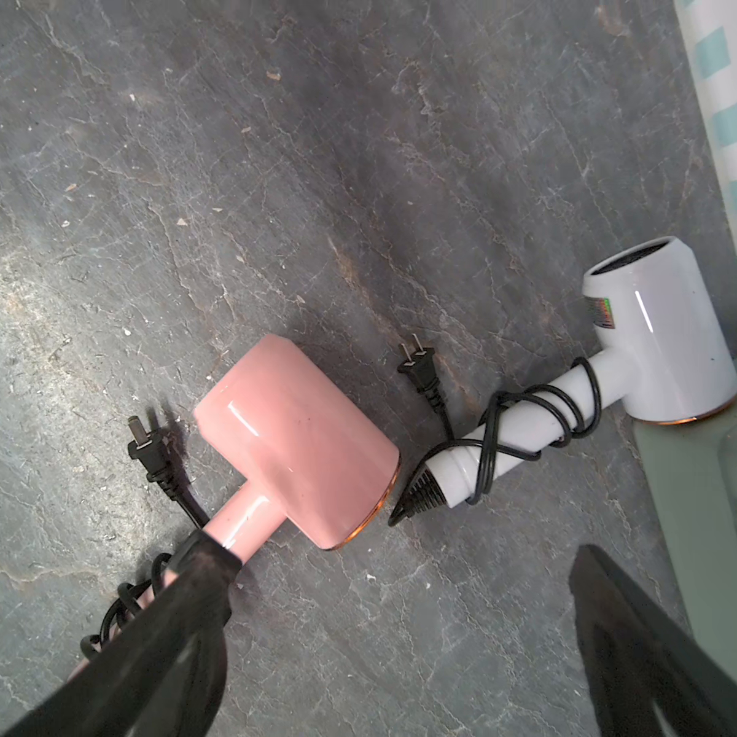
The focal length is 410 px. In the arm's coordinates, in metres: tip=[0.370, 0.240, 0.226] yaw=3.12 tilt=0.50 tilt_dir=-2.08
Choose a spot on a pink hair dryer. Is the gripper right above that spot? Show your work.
Pink hair dryer: at (284, 425)
Spot straight below the gripper: (328, 446)
Error right in the picture ≈ -0.024 m
Error up in the picture ≈ 0.011 m
Picture right, in the arm's axes = (cos(yaw), sin(yaw)) = (cos(3.12), sin(3.12)) = (-1.000, 0.022)
Picture up, in the arm's axes = (-sin(yaw), cos(yaw)) = (-0.022, -1.000)
Move = error right × picture right + error up × picture up = -0.024 × (-1.000, 0.022) + 0.011 × (-0.022, -1.000) = (0.024, -0.012) m
Goal = tip + move = (0.370, 0.240) + (0.024, -0.012) = (0.394, 0.228) m
Length of the move = √(0.024² + (-0.012)²) = 0.027 m
Lined up (within 0.02 m)? 0.027 ≥ 0.02, so no
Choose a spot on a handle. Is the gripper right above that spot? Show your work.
Handle: at (252, 515)
Spot straight below the gripper: (328, 446)
Error right in the picture ≈ -0.043 m
Error up in the picture ≈ -0.043 m
Picture right, in the arm's axes = (cos(yaw), sin(yaw)) = (cos(3.12), sin(3.12)) = (-1.000, 0.022)
Picture up, in the arm's axes = (-sin(yaw), cos(yaw)) = (-0.022, -1.000)
Move = error right × picture right + error up × picture up = -0.043 × (-1.000, 0.022) + (-0.043) × (-0.022, -1.000) = (0.044, 0.042) m
Goal = tip + move = (0.370, 0.240) + (0.044, 0.042) = (0.414, 0.282) m
Length of the move = √(0.044² + 0.042²) = 0.061 m
Lined up (within 0.02 m)? 0.061 ≥ 0.02, so no
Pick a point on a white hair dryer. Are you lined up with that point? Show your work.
White hair dryer: at (661, 364)
Spot straight below the gripper: (328, 446)
Error right in the picture ≈ 0.228 m
Error up in the picture ≈ 0.041 m
Picture right, in the arm's axes = (cos(yaw), sin(yaw)) = (cos(3.12), sin(3.12)) = (-1.000, 0.022)
Picture up, in the arm's axes = (-sin(yaw), cos(yaw)) = (-0.022, -1.000)
Move = error right × picture right + error up × picture up = 0.228 × (-1.000, 0.022) + 0.041 × (-0.022, -1.000) = (-0.229, -0.036) m
Goal = tip + move = (0.370, 0.240) + (-0.229, -0.036) = (0.141, 0.204) m
Length of the move = √((-0.229)² + (-0.036)²) = 0.232 m
Lined up (within 0.02 m)? 0.232 ≥ 0.02, so no
